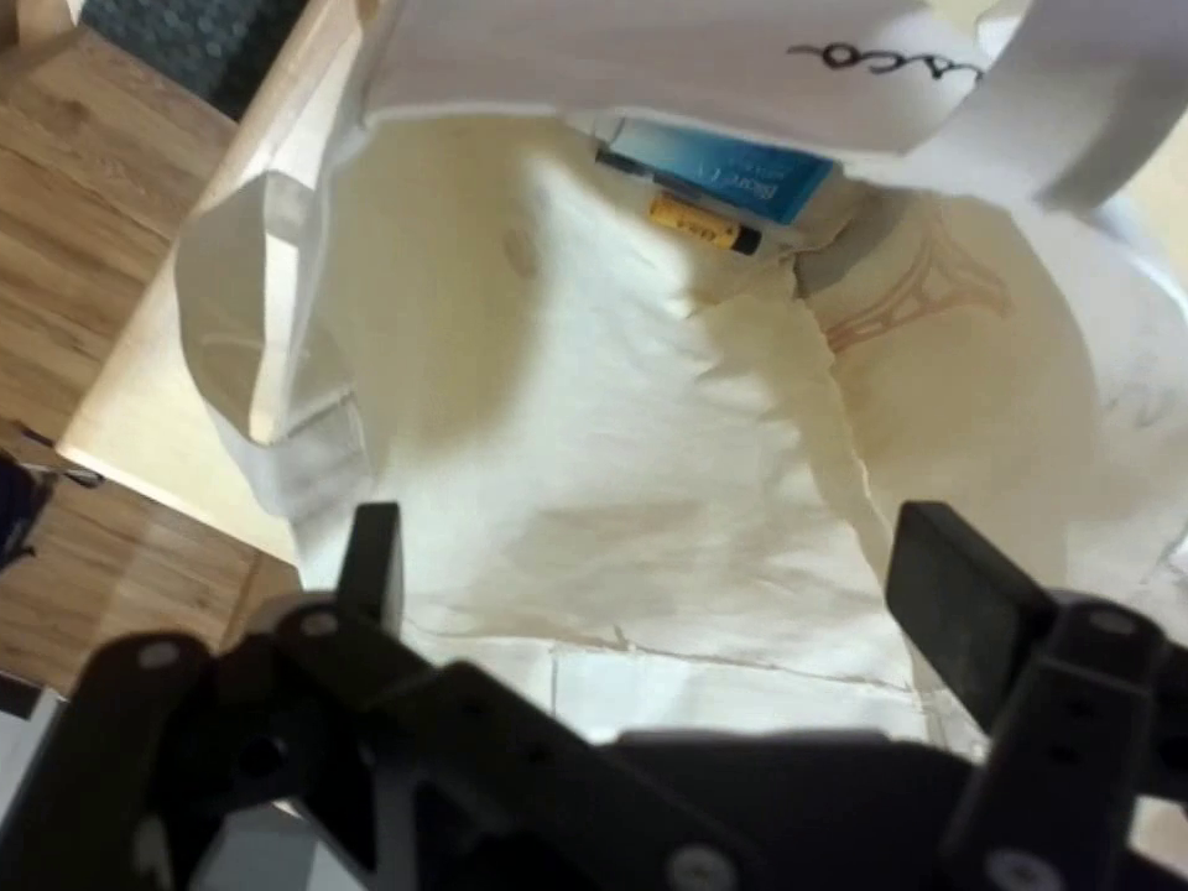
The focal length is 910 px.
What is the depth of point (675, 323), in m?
0.558
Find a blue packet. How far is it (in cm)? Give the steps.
Position in the image: (759, 177)
Opposite edges: (602, 134), (812, 194)
Size in the image = √((812 - 602)² + (194 - 134)²) = 218 px
Real size ≈ 12.6 cm
Depth = focal length × real size / size in the image = 910 × 12.6 / 218 = 52.6 cm
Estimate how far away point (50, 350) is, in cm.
178.7
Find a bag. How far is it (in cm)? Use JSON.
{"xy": [650, 412], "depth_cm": 47.8}
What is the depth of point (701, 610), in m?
0.337
